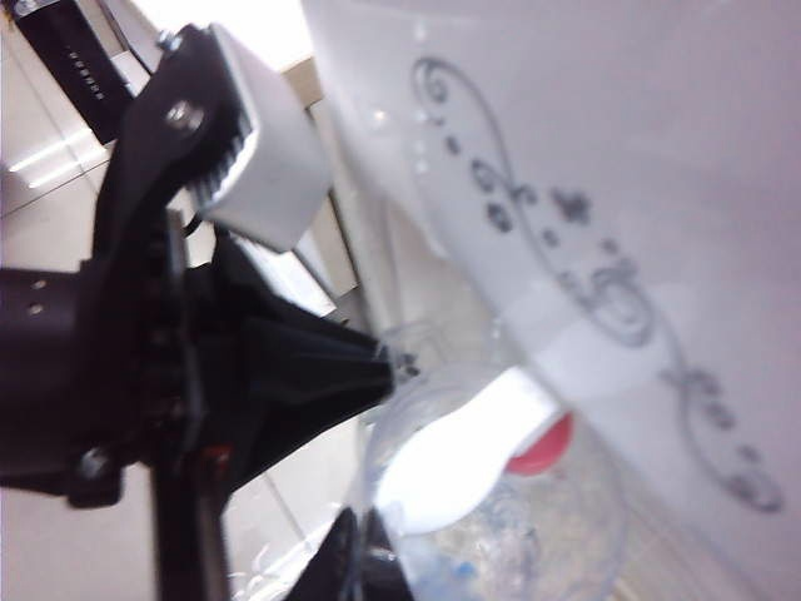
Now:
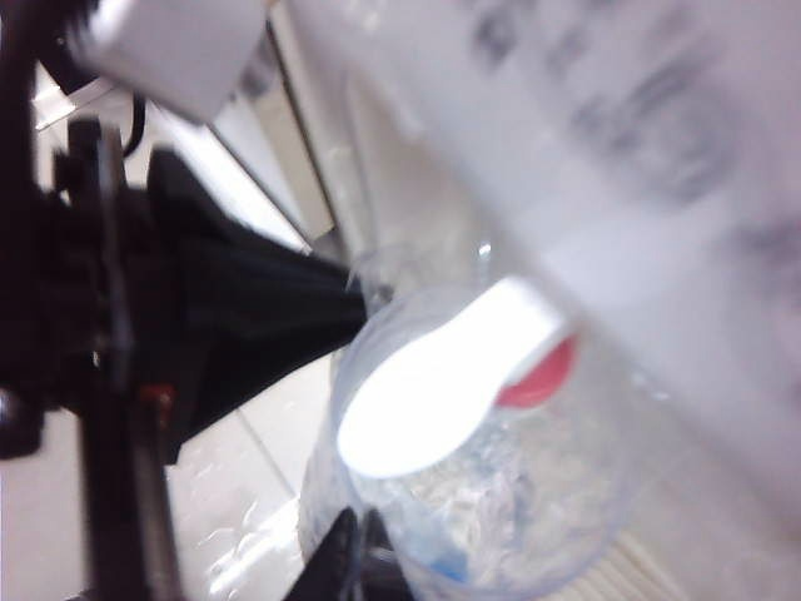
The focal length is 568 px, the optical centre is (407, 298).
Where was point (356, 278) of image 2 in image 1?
[383, 349]
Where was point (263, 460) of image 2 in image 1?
[277, 502]
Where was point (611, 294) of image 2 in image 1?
[587, 395]
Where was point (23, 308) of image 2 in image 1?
[123, 385]
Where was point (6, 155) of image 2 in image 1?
[124, 270]
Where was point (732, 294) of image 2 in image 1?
[664, 409]
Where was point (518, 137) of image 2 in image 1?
[517, 280]
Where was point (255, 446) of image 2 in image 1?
[270, 488]
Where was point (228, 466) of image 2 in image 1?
[243, 507]
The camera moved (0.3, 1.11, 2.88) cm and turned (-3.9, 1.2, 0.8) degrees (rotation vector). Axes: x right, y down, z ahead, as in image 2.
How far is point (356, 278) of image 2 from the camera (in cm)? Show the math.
Match in image 1: (383, 349)
Lens distortion: small
With the camera's turn undone = (383, 349) rotated by (3.9, -1.2, -0.8) degrees = (372, 311)
Disparity in y = 311 − 278 = 33 px
Pixels from centre = 311 − 298 = 13 px
Depth = (focal length × move down − pixels from centre × move ahead) / disparity = (568 × 1.11 − 13 × 2.88) / 33 = (630.48 − 37.44) / 33 = 593.04 / 33 = 18.0 cm
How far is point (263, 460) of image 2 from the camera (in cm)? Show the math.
Match in image 1: (277, 502)
Lens distortion: small
With the camera's turn undone = (277, 502) rotated by (3.9, -1.2, -0.8) degrees = (270, 462)
Disparity in x = 270 − 263 = 7 px, too small to triangulate
Depth ≈ 81.4 cm
